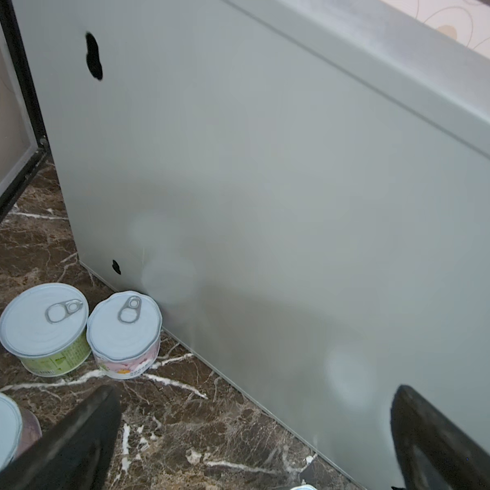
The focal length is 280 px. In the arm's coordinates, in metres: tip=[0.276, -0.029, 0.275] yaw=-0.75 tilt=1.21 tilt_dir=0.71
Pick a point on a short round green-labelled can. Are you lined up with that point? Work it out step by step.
Short round green-labelled can: at (44, 328)
Where the gripper would land if it went straight down: (176, 473)
Gap right in the picture: about -0.153 m
Gap up in the picture: about 0.102 m
Picture right, in the arm's axes = (cos(yaw), sin(yaw)) = (cos(-0.75), sin(-0.75)) = (0.732, -0.682)
Picture up, in the arm's axes = (-sin(yaw), cos(yaw)) = (0.682, 0.732)
Move = gap right * picture right + gap up * picture up = -0.153 * (0.732, -0.682) + 0.102 * (0.682, 0.732) = (-0.042, 0.179) m
Goal = tip + move = (0.276, -0.029) + (-0.042, 0.179) = (0.234, 0.150) m
Length of the move = sqrt((-0.042)^2 + 0.179^2) = 0.184 m
Lined up (within 0.02 m)? 0.184 >= 0.02, so no
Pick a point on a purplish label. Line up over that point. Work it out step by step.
Purplish label: at (30, 430)
Where the gripper would land if it went straight down: (176, 473)
Gap right in the picture: about -0.136 m
Gap up in the picture: about 0.024 m
Picture right, in the arm's axes = (cos(yaw), sin(yaw)) = (cos(-0.75), sin(-0.75)) = (0.732, -0.682)
Picture up, in the arm's axes = (-sin(yaw), cos(yaw)) = (0.682, 0.732)
Move = gap right * picture right + gap up * picture up = -0.136 * (0.732, -0.682) + 0.024 * (0.682, 0.732) = (-0.083, 0.110) m
Goal = tip + move = (0.276, -0.029) + (-0.083, 0.110) = (0.193, 0.081) m
Length of the move = sqrt((-0.083)^2 + 0.110^2) = 0.138 m
Lined up before moving (within 0.02 m)? 0.138 >= 0.02, so no
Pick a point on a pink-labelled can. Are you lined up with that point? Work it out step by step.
Pink-labelled can: at (124, 332)
Where the gripper would land if it went straight down: (176, 473)
Gap right in the picture: about -0.079 m
Gap up in the picture: about 0.107 m
Picture right, in the arm's axes = (cos(yaw), sin(yaw)) = (cos(-0.75), sin(-0.75)) = (0.732, -0.682)
Picture up, in the arm's axes = (-sin(yaw), cos(yaw)) = (0.682, 0.732)
Move = gap right * picture right + gap up * picture up = -0.079 * (0.732, -0.682) + 0.107 * (0.682, 0.732) = (0.015, 0.132) m
Goal = tip + move = (0.276, -0.029) + (0.015, 0.132) = (0.291, 0.103) m
Length of the move = sqrt(0.015^2 + 0.132^2) = 0.133 m
Lined up (within 0.02 m)? 0.133 >= 0.02, so no
